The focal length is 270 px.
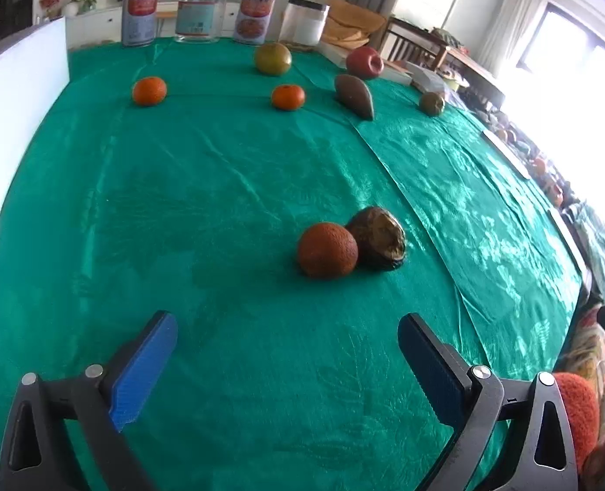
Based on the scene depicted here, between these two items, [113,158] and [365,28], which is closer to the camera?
[113,158]

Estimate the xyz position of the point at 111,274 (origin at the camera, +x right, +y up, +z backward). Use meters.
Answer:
(-0.098, -0.016, -0.113)

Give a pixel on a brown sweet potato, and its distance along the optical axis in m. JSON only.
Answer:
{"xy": [354, 95], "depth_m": 0.292}

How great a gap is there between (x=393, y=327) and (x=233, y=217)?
0.379 feet

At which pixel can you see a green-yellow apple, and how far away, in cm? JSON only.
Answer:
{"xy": [273, 59], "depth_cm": 28.5}

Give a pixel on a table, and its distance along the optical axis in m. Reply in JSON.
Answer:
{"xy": [203, 219], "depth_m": 0.150}

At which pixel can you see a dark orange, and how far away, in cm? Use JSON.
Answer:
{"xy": [327, 250], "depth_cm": 13.5}

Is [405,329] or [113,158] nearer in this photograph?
[405,329]

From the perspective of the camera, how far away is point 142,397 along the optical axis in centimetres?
7.0

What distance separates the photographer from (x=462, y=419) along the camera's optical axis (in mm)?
58

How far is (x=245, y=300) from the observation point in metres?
0.13

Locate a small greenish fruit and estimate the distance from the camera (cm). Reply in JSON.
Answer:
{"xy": [431, 102], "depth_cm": 39.6}

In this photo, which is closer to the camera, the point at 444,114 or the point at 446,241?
the point at 446,241

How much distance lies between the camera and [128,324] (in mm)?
103

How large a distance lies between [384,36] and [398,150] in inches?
97.21

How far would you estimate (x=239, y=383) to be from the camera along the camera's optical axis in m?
0.11

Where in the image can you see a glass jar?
(198, 10)

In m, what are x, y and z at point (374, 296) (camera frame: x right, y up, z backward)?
(0.043, -0.031, -0.155)

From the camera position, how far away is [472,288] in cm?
18.6

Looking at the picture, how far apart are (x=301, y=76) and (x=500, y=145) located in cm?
54.4

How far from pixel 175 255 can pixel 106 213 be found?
56 millimetres

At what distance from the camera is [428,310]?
160 mm

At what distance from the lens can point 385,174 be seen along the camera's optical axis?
23.7cm
